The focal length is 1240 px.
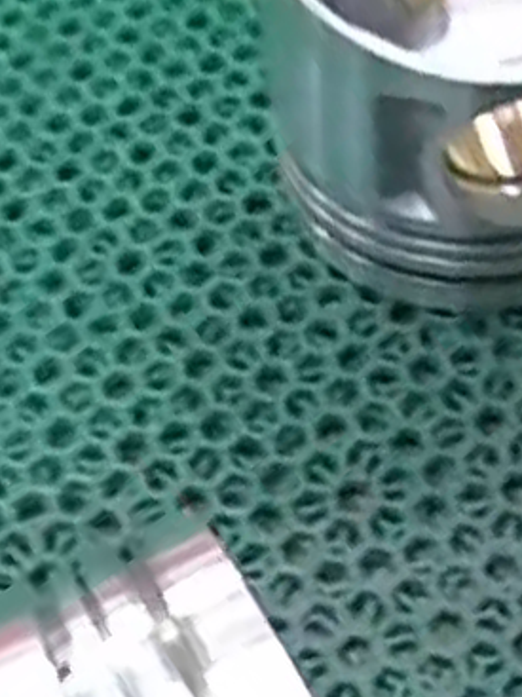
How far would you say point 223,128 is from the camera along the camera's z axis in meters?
0.40

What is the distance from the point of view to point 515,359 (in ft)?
1.12

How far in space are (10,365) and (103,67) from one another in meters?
0.12

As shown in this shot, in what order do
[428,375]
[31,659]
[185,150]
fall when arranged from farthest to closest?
[185,150] > [428,375] > [31,659]

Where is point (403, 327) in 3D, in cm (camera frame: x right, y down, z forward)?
(4.0, -0.6, 35.0)

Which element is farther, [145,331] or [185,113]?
[185,113]

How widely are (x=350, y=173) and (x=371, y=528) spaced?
3.66 inches

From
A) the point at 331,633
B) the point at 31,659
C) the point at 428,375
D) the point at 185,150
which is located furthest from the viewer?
the point at 185,150

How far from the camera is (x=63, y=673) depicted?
189mm

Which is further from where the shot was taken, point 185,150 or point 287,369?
point 185,150

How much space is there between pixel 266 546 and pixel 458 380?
71 millimetres

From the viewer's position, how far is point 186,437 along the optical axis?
1.102 feet

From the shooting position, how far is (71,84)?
0.42 metres

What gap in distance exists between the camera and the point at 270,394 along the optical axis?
0.34 meters

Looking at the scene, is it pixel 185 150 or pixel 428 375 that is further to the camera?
pixel 185 150

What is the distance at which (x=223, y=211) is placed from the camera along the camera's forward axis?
0.38 metres

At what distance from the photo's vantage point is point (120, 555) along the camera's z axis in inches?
12.52

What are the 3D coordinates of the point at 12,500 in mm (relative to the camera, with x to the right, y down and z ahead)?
(-66, 40, 331)

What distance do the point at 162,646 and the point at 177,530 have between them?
0.13 metres

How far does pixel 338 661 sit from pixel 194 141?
0.580ft

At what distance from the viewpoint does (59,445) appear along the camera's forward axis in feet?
1.11

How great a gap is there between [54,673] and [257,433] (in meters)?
0.15

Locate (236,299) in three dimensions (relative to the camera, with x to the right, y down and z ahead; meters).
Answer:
(-0.007, -0.014, 0.360)
